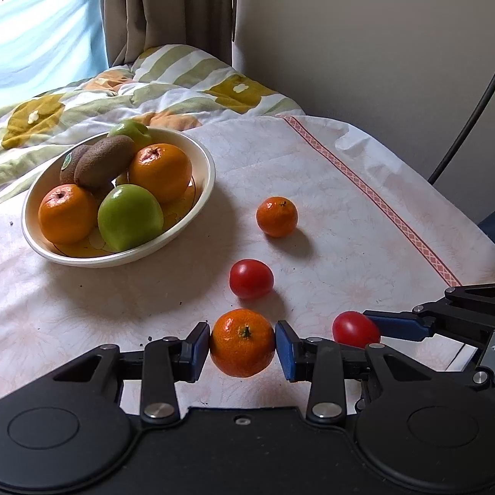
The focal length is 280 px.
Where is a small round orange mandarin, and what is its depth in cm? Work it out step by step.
Pixel: (242, 343)
Opposite edges: (242, 308), (242, 377)
Size in the image = 377 - 308 = 69 px
Physical size ≈ 3.6 cm
Distance = focal length · physical size / size in the image = 280 · 3.6 / 69 = 14.6 cm
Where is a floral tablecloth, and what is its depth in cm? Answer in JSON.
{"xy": [343, 213], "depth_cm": 28.5}
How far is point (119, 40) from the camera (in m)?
0.842
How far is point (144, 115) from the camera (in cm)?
67.6
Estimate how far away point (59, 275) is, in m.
0.214
